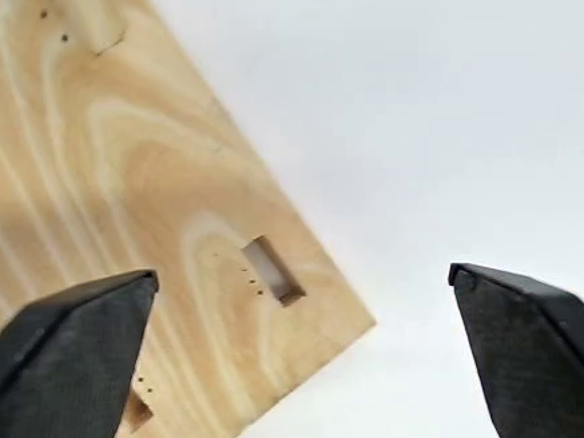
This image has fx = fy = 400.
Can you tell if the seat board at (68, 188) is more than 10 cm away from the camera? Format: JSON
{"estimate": true}
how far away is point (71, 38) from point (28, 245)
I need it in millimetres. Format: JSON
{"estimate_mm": 74}
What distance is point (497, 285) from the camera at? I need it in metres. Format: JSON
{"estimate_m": 0.078}
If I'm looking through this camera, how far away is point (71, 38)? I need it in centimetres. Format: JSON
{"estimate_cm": 15.0}
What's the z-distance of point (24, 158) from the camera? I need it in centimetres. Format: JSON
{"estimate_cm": 14.8}
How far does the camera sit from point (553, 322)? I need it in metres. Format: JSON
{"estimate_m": 0.062}
